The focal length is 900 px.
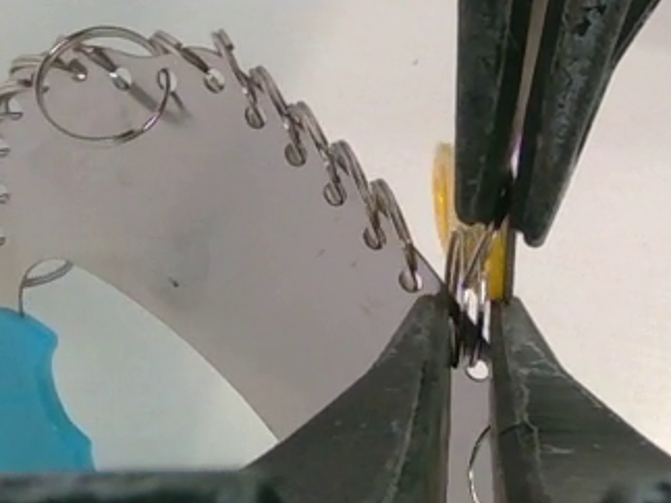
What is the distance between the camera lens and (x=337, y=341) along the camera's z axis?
17.2cm

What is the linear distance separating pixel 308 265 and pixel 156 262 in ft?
0.108

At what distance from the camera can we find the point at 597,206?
11.79 inches

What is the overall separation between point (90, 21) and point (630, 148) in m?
0.200

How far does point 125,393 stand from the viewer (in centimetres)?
26.0

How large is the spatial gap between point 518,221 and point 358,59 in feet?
0.736

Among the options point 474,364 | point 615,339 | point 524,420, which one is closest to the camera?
point 524,420

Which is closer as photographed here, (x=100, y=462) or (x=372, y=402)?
(x=372, y=402)

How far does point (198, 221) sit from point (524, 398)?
94 millimetres

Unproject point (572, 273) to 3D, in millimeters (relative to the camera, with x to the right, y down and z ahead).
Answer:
(77, 7, 285)

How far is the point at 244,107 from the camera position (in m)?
0.167

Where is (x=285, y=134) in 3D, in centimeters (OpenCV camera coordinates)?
(-0.8, -2.1, 16.5)

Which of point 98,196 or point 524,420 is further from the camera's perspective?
point 98,196

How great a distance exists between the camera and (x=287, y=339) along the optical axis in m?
0.177

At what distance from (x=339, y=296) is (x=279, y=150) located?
29mm

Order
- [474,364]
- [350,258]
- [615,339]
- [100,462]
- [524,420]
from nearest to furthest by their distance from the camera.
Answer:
[524,420] < [474,364] < [350,258] < [100,462] < [615,339]

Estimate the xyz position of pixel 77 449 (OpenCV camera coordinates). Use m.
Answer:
(-0.061, 0.048, 0.233)

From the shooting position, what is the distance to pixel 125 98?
0.571ft

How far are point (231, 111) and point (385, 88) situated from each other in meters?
0.163

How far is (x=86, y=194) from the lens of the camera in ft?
0.601

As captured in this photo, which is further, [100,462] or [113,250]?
[100,462]

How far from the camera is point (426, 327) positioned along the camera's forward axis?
12.7cm

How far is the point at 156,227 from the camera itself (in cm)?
18.0
